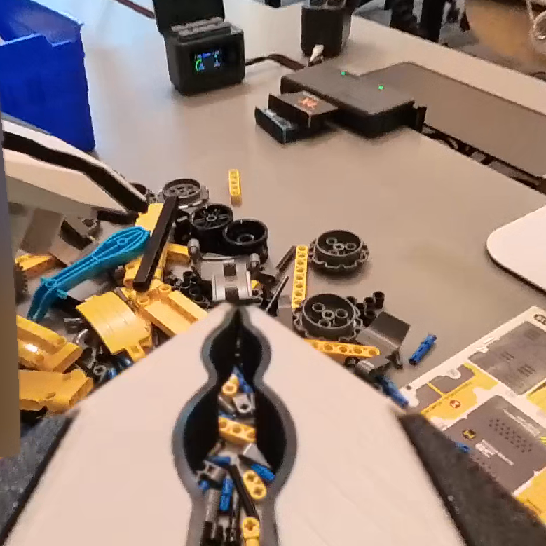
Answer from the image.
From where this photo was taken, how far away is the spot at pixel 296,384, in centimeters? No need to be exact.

Approximately 10 centimeters.

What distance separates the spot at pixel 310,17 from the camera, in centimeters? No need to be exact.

That's 69 centimeters.

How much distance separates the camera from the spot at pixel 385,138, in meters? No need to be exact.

I'd say 0.53 meters.

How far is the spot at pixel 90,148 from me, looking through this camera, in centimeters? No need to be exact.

Around 53 centimeters.

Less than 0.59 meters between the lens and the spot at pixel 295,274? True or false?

True.

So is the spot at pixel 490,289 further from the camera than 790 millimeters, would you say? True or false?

False.

